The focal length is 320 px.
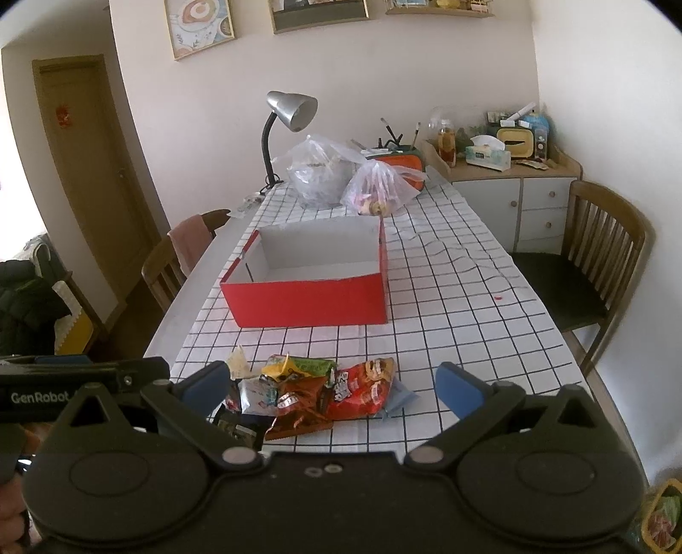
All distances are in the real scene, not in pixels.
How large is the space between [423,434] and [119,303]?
2.575 metres

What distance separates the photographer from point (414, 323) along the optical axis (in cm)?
52.0

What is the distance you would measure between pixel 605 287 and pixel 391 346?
94.9 cm

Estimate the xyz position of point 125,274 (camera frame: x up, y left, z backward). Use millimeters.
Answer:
(138, 1791, -2278)

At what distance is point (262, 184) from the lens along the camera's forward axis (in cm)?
132.4

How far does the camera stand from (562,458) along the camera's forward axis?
0.046 m

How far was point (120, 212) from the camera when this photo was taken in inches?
88.21

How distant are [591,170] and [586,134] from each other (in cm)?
14.4

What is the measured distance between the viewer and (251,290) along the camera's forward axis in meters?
0.512

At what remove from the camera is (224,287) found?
520 millimetres

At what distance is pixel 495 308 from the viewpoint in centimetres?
50.6

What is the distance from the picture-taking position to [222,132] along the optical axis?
46.55 inches

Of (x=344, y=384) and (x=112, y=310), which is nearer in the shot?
(x=344, y=384)

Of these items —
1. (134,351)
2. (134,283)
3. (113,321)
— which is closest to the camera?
(134,351)

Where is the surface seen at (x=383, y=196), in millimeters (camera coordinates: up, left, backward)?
(256, -131, -836)

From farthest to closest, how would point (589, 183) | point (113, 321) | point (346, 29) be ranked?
point (113, 321) → point (346, 29) → point (589, 183)

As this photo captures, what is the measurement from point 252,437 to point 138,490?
0.381m

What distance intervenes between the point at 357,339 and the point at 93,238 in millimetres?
2361

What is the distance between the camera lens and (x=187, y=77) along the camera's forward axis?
1.019 metres

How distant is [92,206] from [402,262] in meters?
2.423

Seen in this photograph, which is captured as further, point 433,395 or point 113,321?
point 113,321

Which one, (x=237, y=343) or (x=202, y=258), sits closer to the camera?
(x=237, y=343)

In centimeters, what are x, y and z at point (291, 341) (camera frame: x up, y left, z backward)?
(-8.7, 7.5, -53.7)
